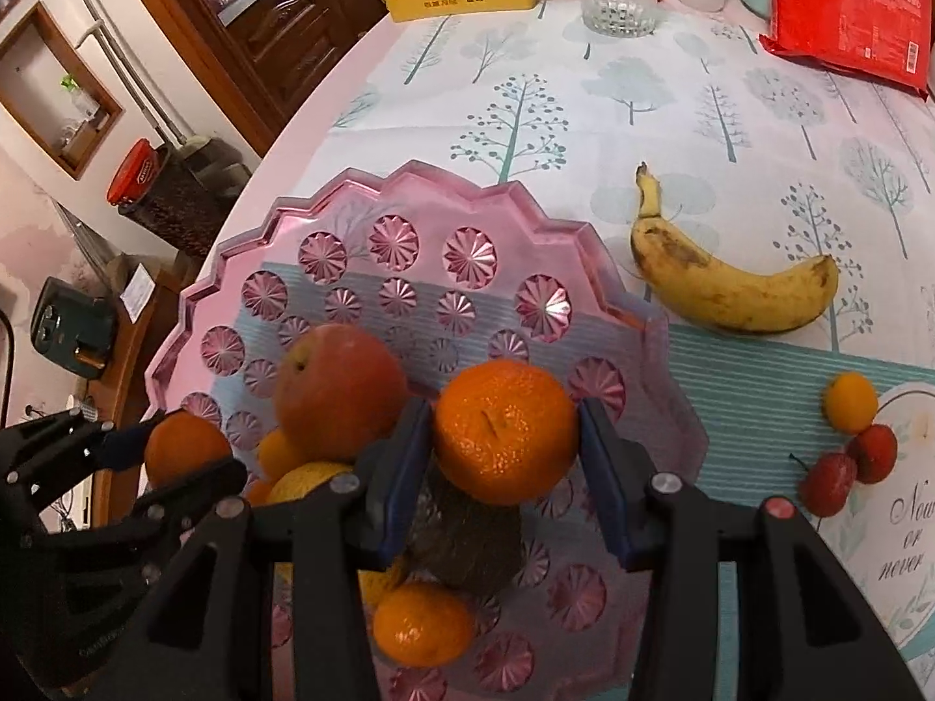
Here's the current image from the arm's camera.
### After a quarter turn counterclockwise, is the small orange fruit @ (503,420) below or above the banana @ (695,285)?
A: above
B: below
B

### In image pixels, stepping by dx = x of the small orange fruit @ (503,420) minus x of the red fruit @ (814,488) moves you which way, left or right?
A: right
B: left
B

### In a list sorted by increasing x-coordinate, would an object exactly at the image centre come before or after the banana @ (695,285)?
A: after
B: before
B

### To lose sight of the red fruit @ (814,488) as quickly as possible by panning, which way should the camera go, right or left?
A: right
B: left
B

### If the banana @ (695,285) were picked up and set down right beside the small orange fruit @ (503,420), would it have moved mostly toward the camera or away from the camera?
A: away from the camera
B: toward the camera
B

